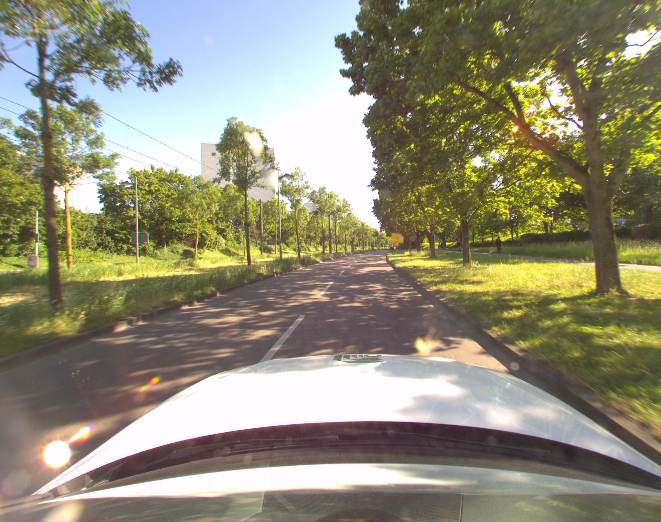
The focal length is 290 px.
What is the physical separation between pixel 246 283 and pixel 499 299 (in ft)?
29.4

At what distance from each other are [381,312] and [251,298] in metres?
4.23

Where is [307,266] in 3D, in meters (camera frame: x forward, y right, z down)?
(23.17, -1.68, 0.36)

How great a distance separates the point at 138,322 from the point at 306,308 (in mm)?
3479

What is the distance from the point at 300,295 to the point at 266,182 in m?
10.0

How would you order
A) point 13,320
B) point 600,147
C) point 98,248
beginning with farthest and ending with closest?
point 98,248 > point 600,147 > point 13,320

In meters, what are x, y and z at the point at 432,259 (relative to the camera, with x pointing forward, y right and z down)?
(23.37, 8.39, -0.10)

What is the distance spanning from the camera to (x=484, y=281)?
31.7 feet

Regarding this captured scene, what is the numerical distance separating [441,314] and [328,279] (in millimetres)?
7834

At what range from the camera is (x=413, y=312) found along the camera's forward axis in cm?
655

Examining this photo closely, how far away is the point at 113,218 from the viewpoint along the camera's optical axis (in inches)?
1648

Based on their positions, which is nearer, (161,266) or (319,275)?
(319,275)

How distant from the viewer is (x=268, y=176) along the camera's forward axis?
49.1 ft

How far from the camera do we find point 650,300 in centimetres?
558

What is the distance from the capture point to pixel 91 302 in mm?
6226

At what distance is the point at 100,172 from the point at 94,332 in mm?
17368

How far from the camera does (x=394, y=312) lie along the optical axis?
6.57m

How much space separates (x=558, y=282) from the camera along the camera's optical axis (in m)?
7.84

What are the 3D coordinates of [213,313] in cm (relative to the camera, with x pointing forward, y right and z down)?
(719, -268, 118)

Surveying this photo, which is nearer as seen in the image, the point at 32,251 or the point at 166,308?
the point at 166,308

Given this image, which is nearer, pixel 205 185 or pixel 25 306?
pixel 25 306

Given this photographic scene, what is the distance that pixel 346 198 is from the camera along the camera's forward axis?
4510 centimetres

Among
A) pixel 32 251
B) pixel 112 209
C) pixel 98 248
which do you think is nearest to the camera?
pixel 32 251
